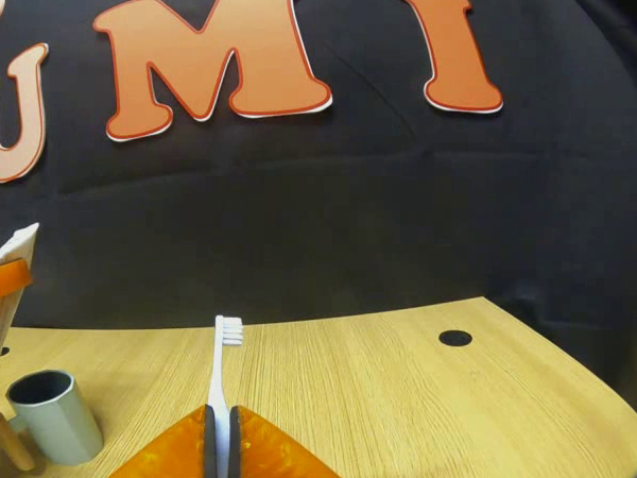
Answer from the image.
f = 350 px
- the bench at (435,423) distance from the spot at (233,129): 49.5 cm.
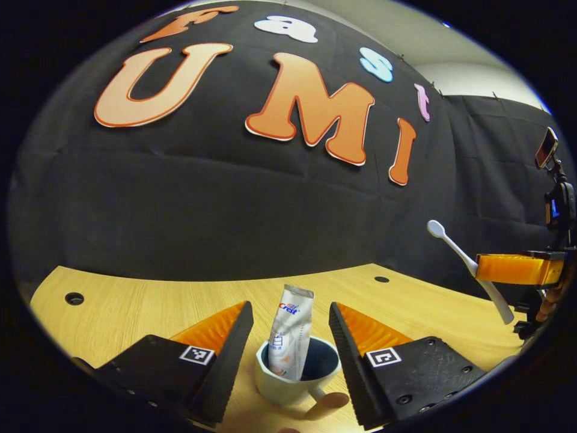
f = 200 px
- the spot at (204,256) distance from the wooden desktop at (145,307): 20.0 cm.
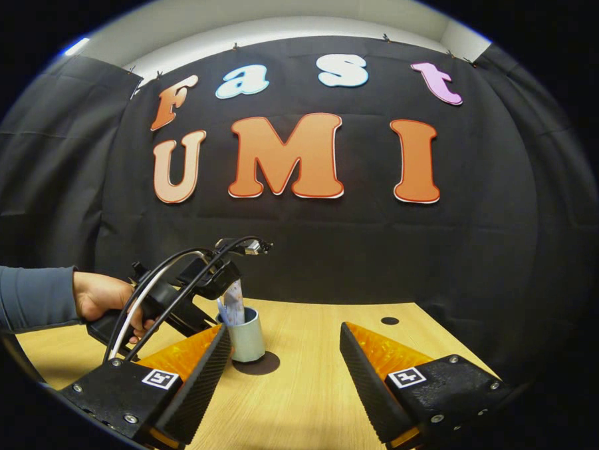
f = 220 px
- the spot at (149,155) distance from the coaster at (261,366): 94.3 cm.
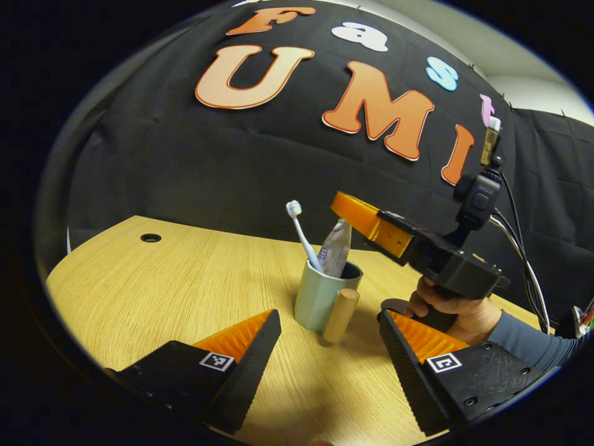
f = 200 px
- the dark round coaster at (394,305) distance from the pale green cup at (318,297): 20.1 cm.
